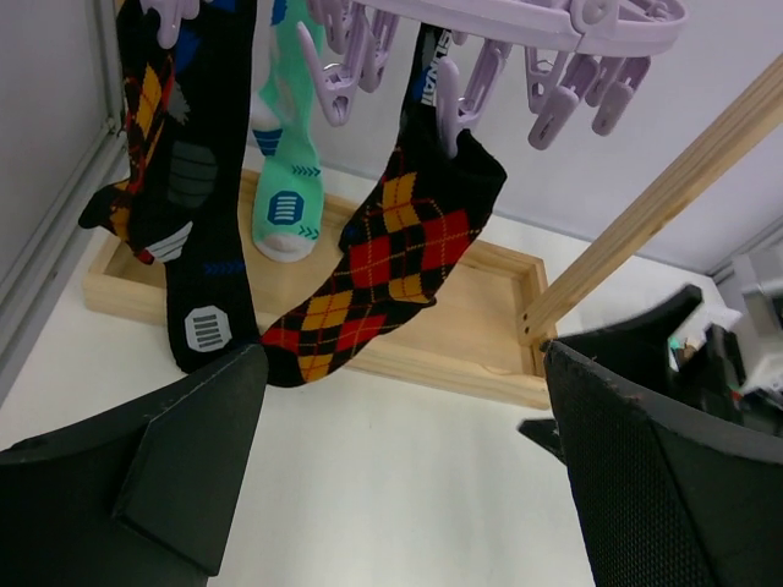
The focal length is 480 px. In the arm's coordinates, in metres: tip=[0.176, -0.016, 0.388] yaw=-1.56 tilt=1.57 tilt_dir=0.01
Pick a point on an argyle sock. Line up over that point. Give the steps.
Argyle sock: at (436, 198)
Where the gripper would land: (255, 569)
Offset right in the picture ≈ 0.036 m
Offset up in the picture ≈ 0.138 m
Picture right, in the arm's axes = (cos(yaw), sin(yaw)) = (cos(-1.56), sin(-1.56)) = (0.011, -1.000)
Picture up, in the arm's axes = (-sin(yaw), cos(yaw)) = (1.000, 0.011)
Move = offset right · picture right + offset up · picture up = 0.036 · (0.011, -1.000) + 0.138 · (1.000, 0.011) = (0.138, -0.034) m
New position = tip + move = (0.176, -0.016) + (0.138, -0.034) = (0.314, -0.050) m
Length of the move = √(0.138² + (-0.034)²) = 0.142 m
Lined up before moving (within 0.02 m)? 0.142 ≥ 0.02, so no
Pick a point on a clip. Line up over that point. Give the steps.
Clip: at (580, 76)
Where the gripper would land: (255, 569)
Offset right in the picture ≈ 0.090 m
Offset up in the picture ≈ 0.175 m
Picture right, in the arm's axes = (cos(yaw), sin(yaw)) = (cos(-1.56), sin(-1.56)) = (0.011, -1.000)
Picture up, in the arm's axes = (-sin(yaw), cos(yaw)) = (1.000, 0.011)
Move = offset right · picture right + offset up · picture up = 0.090 · (0.011, -1.000) + 0.175 · (1.000, 0.011) = (0.176, -0.088) m
New position = tip + move = (0.176, -0.016) + (0.176, -0.088) = (0.352, -0.104) m
Length of the move = √(0.176² + (-0.088)²) = 0.197 m
Lined up before moving (within 0.02 m)? 0.197 ≥ 0.02, so no
